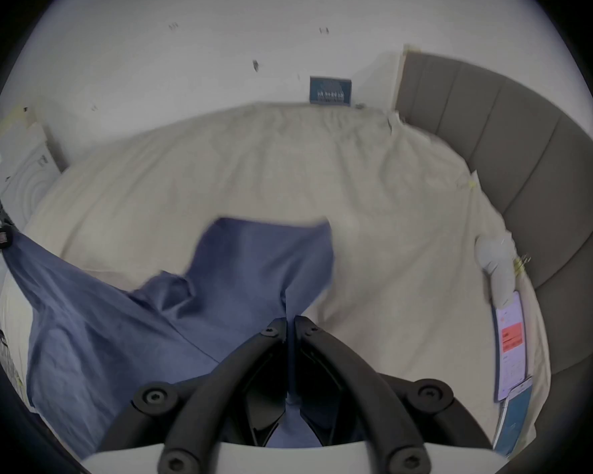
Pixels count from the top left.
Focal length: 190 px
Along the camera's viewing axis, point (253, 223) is 23.9 centimetres out.
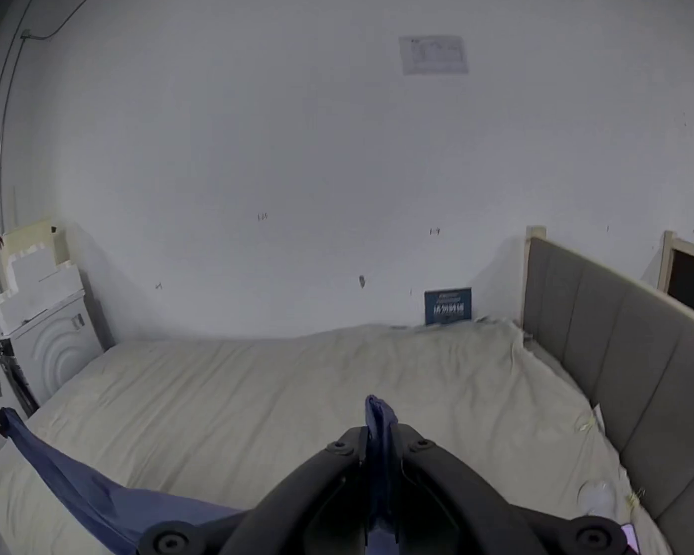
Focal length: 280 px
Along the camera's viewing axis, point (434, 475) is 6.1 centimetres out.
